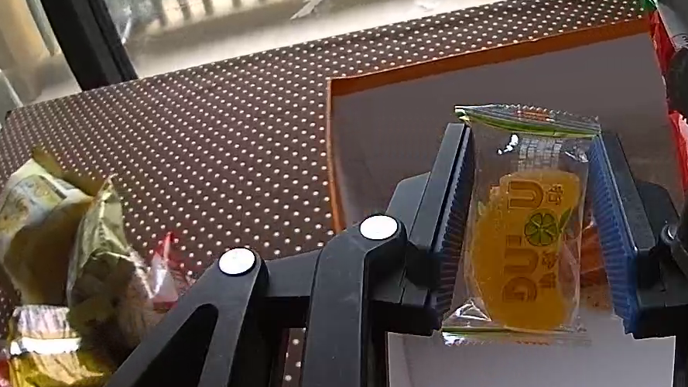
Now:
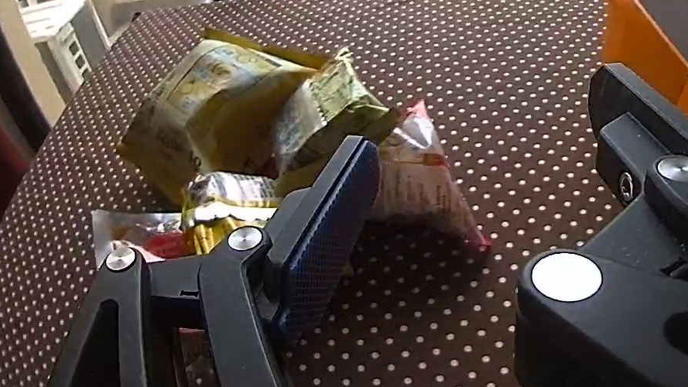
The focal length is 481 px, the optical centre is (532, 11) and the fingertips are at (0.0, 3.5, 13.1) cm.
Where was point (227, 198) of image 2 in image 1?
[33, 332]
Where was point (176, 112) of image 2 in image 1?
out of view
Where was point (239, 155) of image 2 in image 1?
[54, 279]
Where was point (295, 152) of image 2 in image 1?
[71, 290]
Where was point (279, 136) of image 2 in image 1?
[69, 268]
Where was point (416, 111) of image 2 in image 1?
[163, 245]
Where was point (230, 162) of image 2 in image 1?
[47, 287]
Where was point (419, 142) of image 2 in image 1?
[151, 287]
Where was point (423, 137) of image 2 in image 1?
[156, 280]
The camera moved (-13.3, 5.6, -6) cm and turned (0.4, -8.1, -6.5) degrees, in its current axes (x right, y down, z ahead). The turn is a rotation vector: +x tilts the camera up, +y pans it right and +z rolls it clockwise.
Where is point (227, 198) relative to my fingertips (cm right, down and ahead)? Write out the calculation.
In image 1: (33, 332)
Lens distortion: too large to triangulate
Estimated depth ≈ 20.3 cm
Right of the camera ≈ -16.1 cm
Down from the camera ≈ 9.9 cm
From the fingertips = (right, down, depth) − fingertips = (-16.1, 9.9, 20.3) − (0.0, 3.5, 13.1) = (-16.1, 6.4, 7.2) cm
Between the fingers? no
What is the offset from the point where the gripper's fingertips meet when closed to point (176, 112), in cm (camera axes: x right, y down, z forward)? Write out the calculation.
In image 1: out of view, so can't triangulate
Estimated depth ≈ 23.6 cm
Right of the camera ≈ -22.4 cm
Down from the camera ≈ 6.4 cm
From the fingertips = (right, down, depth) − fingertips = (-22.4, 6.4, 23.6) − (0.0, 3.5, 13.1) = (-22.4, 2.9, 10.5) cm
Between the fingers? no
